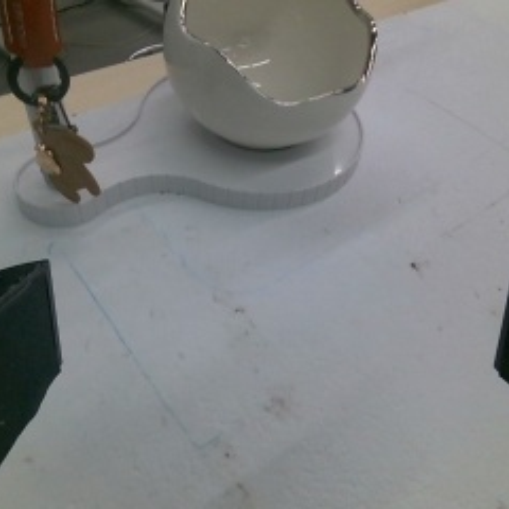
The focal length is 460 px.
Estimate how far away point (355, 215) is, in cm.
31.0
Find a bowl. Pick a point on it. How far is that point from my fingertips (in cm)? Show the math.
Where the fingertips would meet: pixel (270, 285), depth ≈ 11.4 cm
Bowl: pixel (270, 58), depth ≈ 34.3 cm
Ahead = object depth - fingertip depth = 34.3 - 11.4 = 22.9 cm
Right of the fingertips ≈ 1.9 cm
Down from the fingertips ≈ -15.4 cm
Straight-line distance = sqrt(ahead^2 + right^2 + down^2) = sqrt(22.9^2 + 1.9^2 + (-15.4)^2) = 27.7 cm
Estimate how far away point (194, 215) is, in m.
0.297
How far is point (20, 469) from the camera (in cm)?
19.4
